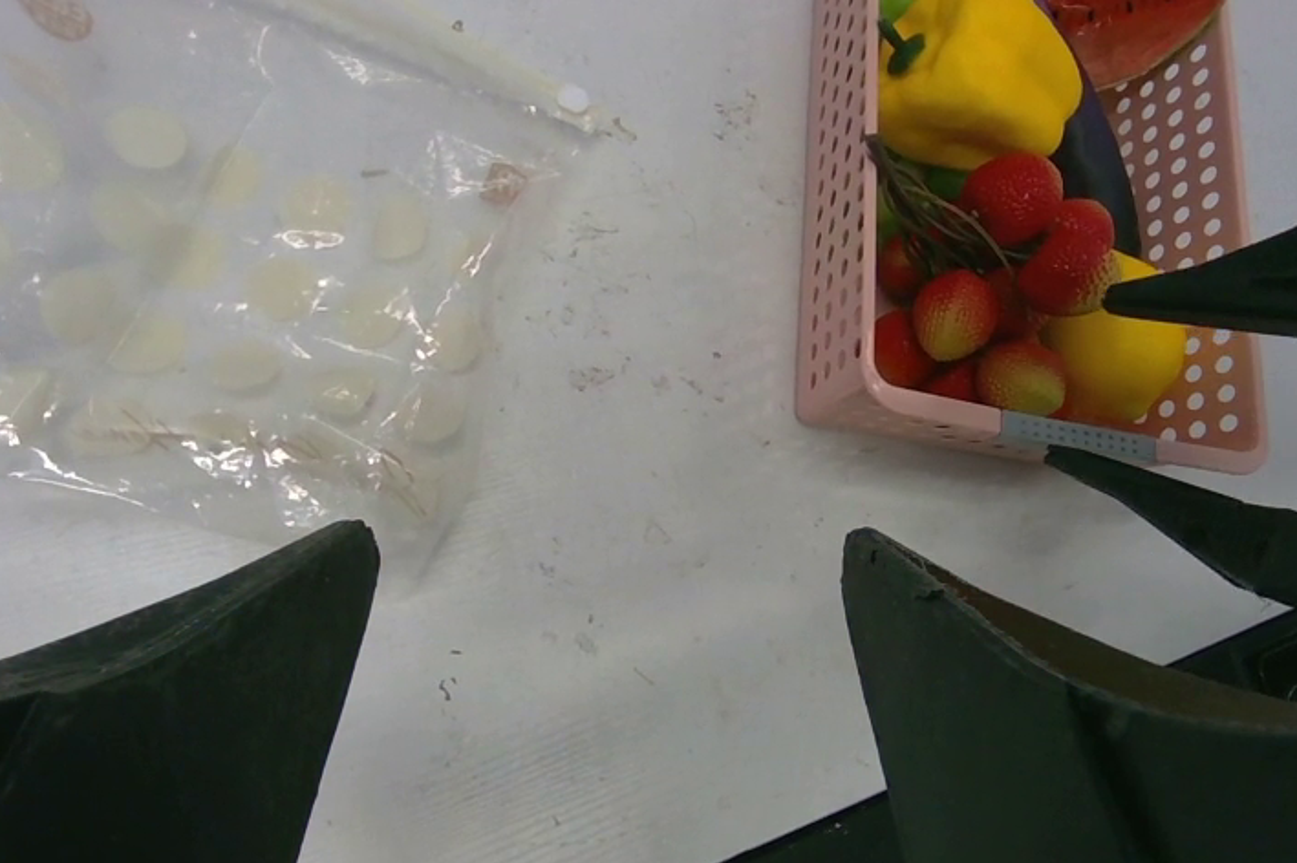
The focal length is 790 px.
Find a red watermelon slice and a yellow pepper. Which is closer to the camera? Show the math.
Red watermelon slice: pixel (1125, 35), depth ≈ 42.4 cm
Yellow pepper: pixel (979, 74), depth ≈ 33.5 cm
Comparison: 33.5 < 42.4
Closer to the camera: yellow pepper
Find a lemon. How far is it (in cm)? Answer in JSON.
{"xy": [1120, 351], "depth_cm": 37.9}
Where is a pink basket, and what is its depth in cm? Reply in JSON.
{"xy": [840, 394], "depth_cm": 34.2}
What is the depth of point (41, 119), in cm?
33.9
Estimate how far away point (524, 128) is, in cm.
39.4
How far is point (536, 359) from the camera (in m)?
0.372
